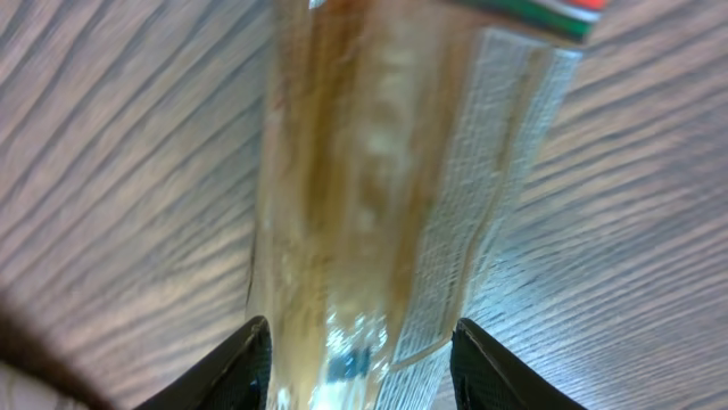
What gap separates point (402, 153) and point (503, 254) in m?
0.056

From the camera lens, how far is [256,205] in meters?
0.130

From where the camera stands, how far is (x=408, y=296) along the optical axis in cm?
13.0

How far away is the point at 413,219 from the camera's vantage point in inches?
4.67

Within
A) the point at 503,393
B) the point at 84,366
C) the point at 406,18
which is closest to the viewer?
the point at 503,393

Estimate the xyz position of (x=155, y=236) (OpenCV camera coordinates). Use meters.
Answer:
(-0.077, 0.012, 0.138)

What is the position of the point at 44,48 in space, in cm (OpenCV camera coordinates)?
(-9.7, -4.7, 11.2)

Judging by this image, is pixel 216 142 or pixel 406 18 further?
pixel 216 142

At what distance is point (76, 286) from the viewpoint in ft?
0.494

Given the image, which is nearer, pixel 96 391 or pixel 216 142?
pixel 216 142

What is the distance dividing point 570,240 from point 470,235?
1.44 inches

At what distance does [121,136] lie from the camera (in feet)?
0.402

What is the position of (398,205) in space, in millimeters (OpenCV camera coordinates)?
(12, 1, 117)

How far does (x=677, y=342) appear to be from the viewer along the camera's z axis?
144mm

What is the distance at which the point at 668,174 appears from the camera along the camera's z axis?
11.7 cm

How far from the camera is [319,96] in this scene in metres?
0.106

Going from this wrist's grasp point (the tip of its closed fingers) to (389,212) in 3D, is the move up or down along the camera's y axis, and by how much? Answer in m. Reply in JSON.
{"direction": "up", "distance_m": 0.032}

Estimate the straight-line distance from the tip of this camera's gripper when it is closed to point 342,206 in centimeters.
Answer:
4.0

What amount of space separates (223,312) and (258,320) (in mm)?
71

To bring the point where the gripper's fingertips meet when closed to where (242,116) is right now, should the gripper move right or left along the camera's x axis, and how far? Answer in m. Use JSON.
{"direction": "left", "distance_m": 0.037}

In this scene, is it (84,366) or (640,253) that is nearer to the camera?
(640,253)

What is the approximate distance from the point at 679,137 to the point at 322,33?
0.367ft

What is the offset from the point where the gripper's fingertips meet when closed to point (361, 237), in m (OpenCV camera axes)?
(0.000, -0.024, 0.025)

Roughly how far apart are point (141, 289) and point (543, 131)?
0.160 metres

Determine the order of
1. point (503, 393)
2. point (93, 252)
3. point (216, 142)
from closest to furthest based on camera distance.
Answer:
point (503, 393) → point (216, 142) → point (93, 252)

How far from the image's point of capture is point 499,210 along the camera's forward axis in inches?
4.86

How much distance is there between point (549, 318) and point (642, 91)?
8.6 centimetres
